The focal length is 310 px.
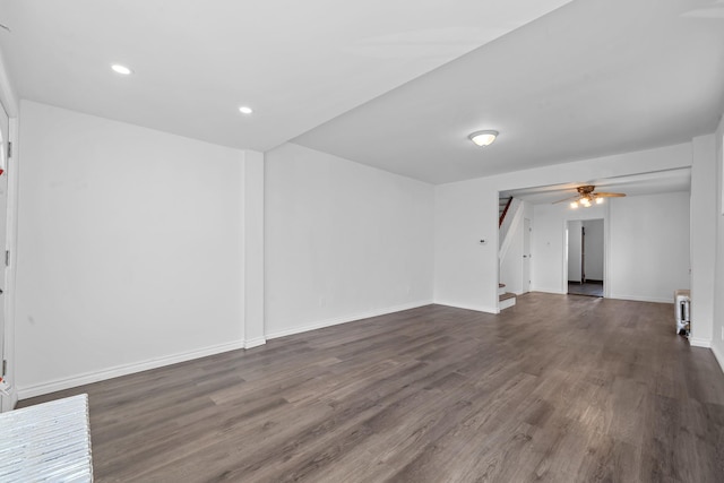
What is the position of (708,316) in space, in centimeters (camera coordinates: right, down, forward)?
(426, 92, 381)

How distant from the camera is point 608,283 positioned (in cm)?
762

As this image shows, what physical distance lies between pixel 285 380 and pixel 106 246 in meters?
2.11

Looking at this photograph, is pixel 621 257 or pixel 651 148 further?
pixel 621 257

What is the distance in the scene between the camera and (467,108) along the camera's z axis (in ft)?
9.87

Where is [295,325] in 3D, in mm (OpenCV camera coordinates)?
(-931, 1177, 4371)

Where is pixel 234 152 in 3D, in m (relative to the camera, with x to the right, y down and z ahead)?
(-1.54, -1.08, 3.76)

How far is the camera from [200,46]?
189 cm

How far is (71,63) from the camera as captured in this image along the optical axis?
2082 mm

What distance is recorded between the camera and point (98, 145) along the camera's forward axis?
2.90 meters

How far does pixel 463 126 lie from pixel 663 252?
6.88 meters

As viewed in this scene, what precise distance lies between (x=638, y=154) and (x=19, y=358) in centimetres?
723

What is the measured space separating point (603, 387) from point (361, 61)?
131 inches

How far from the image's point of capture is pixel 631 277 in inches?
290

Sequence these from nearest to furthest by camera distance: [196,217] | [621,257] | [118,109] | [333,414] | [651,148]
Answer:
[333,414] → [118,109] → [196,217] → [651,148] → [621,257]

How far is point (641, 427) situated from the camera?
2133mm

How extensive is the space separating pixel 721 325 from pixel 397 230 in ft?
13.9

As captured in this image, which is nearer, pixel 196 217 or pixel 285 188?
pixel 196 217

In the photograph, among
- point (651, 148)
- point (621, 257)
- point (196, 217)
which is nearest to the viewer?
point (196, 217)

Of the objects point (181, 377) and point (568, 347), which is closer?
point (181, 377)

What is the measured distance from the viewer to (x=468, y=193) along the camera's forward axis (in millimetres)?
6215

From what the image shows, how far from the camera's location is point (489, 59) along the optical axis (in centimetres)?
223

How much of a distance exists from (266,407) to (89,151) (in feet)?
9.14
